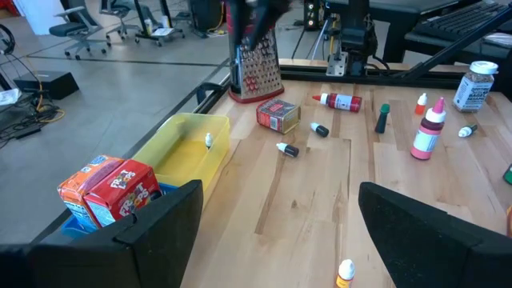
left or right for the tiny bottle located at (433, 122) Looks like right.
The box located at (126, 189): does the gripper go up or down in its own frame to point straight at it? It's down.
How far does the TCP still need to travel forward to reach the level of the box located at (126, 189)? 6.7 in forward.
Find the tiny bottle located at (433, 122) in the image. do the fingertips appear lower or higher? In the image, the fingertips appear lower than the tiny bottle located at (433, 122).
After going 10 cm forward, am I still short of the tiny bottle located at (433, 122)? yes
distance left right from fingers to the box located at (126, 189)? I'd say 6.5 in left.
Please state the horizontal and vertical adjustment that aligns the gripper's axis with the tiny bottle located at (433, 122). Move 10.0 in right and 1.7 in down.
